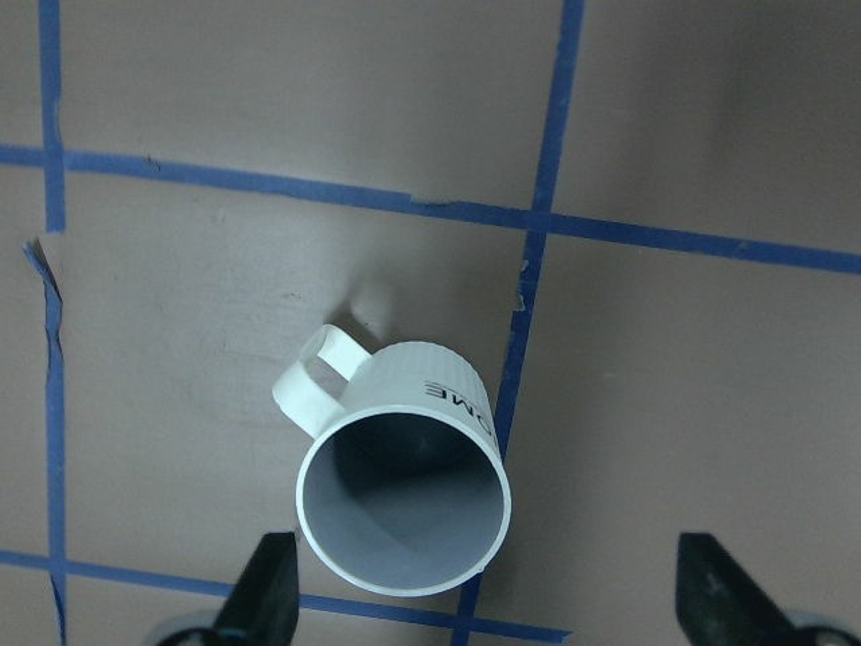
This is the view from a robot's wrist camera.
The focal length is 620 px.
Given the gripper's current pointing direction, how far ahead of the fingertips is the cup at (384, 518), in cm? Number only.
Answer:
10
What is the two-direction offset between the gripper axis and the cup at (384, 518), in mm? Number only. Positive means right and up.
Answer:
-34, -36
